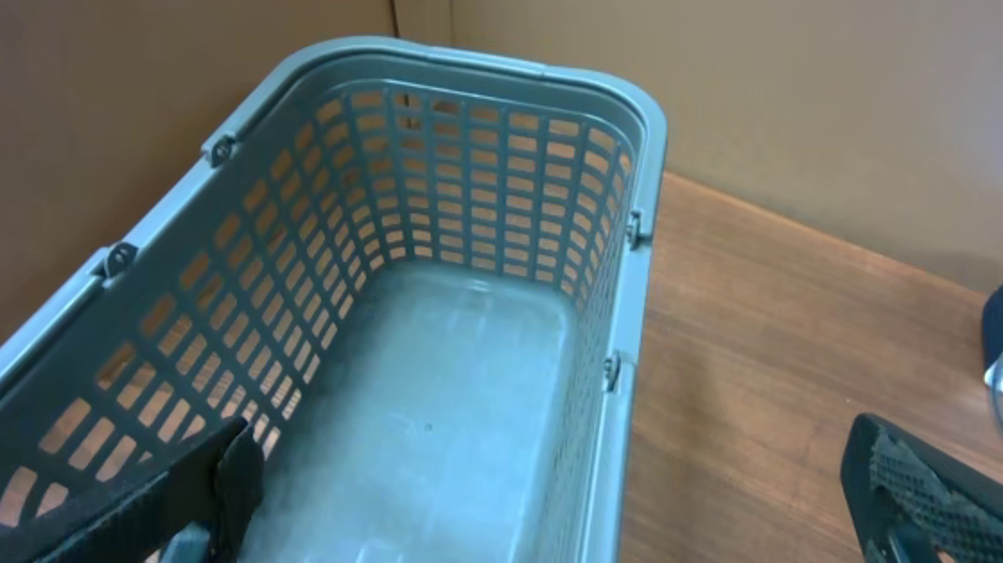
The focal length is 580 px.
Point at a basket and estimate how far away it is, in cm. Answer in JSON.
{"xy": [370, 291], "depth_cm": 61.3}
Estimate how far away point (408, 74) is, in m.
0.492
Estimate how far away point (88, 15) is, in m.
0.447
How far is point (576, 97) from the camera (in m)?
0.474
